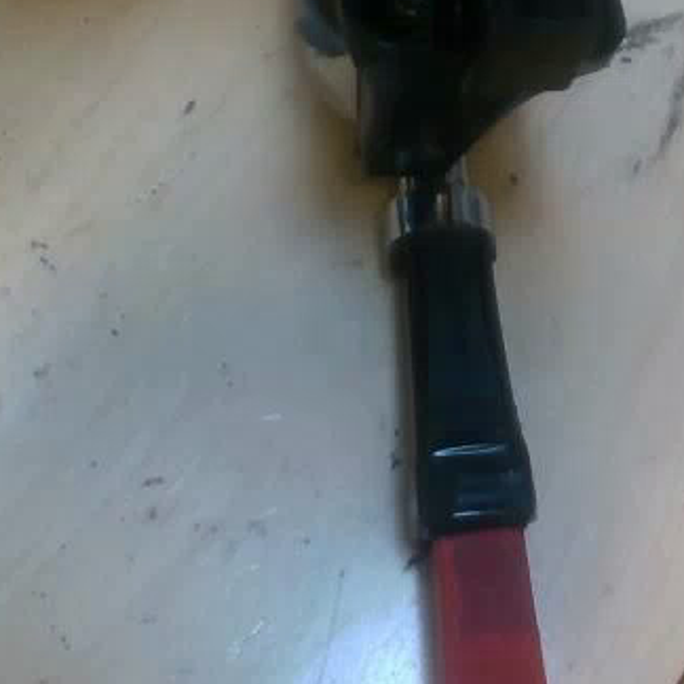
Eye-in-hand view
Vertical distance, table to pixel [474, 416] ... 3 cm.
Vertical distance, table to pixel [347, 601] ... 0 cm.
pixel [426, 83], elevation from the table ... 8 cm.
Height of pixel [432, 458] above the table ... 3 cm.
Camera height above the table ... 30 cm.
